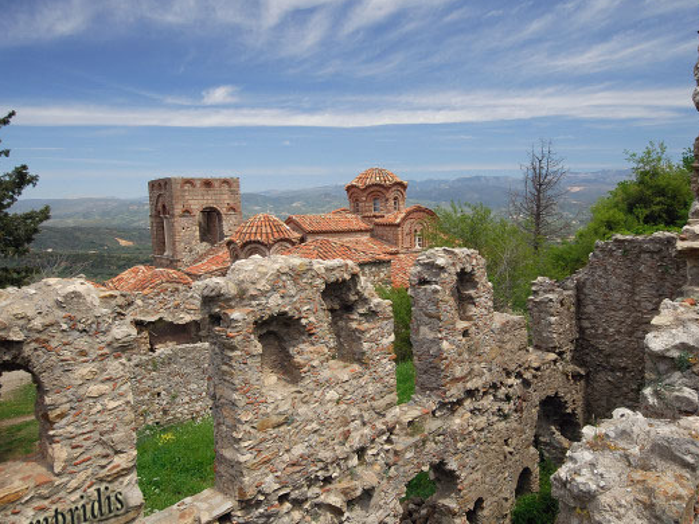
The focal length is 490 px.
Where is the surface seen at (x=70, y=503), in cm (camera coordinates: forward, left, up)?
(472, 260, -226)

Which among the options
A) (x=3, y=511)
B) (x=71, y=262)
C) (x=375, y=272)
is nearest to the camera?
(x=3, y=511)

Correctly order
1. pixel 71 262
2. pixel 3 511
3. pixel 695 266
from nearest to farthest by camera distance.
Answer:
pixel 3 511
pixel 695 266
pixel 71 262

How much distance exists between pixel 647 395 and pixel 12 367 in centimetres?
588

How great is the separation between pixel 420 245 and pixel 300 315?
2687 centimetres

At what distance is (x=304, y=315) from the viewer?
579 centimetres

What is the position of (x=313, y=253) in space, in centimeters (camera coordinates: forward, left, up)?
(2136, 151, 38)

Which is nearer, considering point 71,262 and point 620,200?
point 620,200

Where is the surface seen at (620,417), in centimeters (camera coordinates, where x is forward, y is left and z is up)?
(368, -211, -121)

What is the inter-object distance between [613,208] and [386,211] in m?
16.1

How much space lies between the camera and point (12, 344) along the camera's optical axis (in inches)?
176

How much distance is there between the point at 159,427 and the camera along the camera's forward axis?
14.1m

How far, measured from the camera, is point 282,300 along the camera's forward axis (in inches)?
219

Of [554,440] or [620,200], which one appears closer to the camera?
[554,440]

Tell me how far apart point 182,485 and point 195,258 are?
75.0ft

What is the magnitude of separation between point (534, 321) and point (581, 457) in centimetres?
853

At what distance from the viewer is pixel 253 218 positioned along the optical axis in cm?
2488

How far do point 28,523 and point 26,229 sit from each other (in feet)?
41.5

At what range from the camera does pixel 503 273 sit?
23.0 meters

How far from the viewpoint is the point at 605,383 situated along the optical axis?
38.2 ft

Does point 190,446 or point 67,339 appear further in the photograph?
point 190,446

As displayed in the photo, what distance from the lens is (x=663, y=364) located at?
4572mm

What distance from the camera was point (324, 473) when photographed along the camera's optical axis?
20.1 ft
